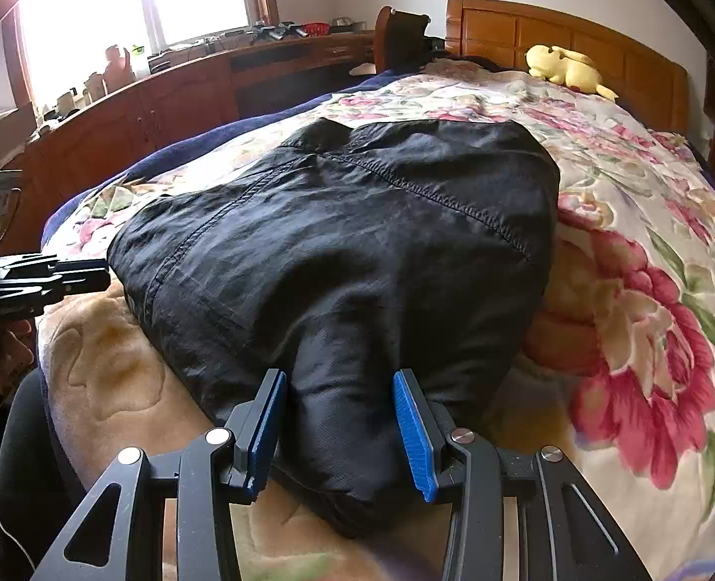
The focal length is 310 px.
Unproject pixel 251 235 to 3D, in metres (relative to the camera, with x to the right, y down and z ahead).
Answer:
(-0.054, -0.029, 0.152)

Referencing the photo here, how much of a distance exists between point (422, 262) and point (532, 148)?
0.513ft

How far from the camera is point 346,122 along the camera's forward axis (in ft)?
1.50

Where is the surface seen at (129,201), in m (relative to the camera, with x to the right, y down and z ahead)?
(-0.318, -0.128, 0.334)

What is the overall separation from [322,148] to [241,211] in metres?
0.09

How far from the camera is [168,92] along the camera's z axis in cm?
77.8

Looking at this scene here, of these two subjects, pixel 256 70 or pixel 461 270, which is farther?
pixel 256 70

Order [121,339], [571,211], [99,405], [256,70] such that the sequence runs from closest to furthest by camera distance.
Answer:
[99,405], [121,339], [571,211], [256,70]

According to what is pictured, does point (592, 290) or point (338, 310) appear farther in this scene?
point (592, 290)

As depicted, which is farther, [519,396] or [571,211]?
[571,211]

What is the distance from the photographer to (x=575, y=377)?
0.523 feet

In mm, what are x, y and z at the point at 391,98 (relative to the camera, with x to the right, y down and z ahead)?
(89, -473, 653)

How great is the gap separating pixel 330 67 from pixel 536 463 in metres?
1.78

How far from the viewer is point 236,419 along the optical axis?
3.15 inches

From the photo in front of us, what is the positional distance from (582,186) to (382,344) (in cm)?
38.2

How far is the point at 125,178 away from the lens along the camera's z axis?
402mm

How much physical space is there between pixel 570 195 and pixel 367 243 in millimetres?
323

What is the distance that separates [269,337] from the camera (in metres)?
0.12

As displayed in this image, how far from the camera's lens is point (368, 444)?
9.5 cm

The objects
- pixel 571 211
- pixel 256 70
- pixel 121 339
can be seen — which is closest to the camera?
pixel 121 339

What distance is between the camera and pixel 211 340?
0.13 m

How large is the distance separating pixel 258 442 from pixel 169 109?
3.966 feet

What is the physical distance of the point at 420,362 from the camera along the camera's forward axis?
11.6 centimetres
